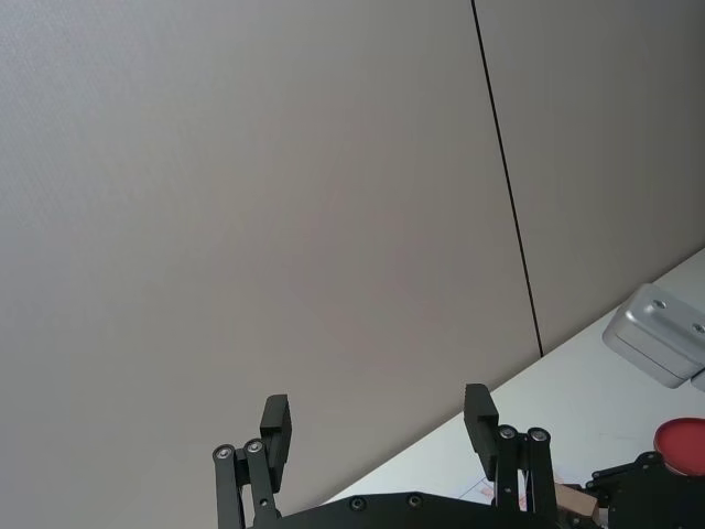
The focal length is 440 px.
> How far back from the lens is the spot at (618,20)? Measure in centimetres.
50.4 centimetres.
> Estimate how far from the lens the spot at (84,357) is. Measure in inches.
11.9 inches.
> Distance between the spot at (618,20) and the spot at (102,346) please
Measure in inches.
24.7 inches.
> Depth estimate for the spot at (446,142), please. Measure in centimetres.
41.7 centimetres.
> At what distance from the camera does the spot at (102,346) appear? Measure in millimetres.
307 millimetres.
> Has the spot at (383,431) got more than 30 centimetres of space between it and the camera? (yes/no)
Yes.
